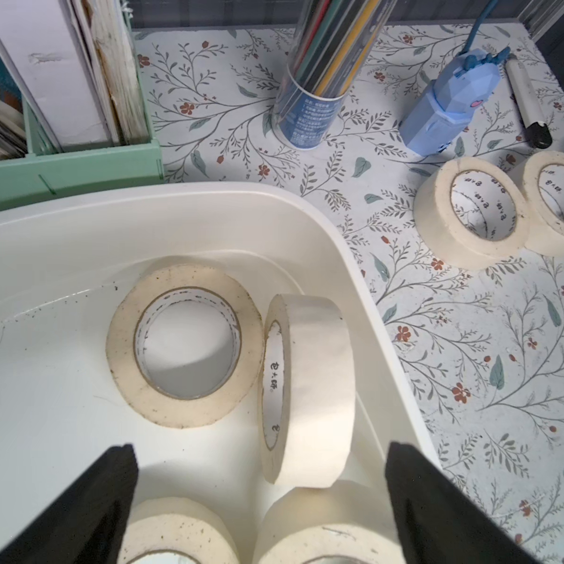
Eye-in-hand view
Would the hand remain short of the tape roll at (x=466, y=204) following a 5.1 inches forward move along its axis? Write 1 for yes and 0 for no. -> 1
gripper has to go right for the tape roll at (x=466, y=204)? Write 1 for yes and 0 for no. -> 1
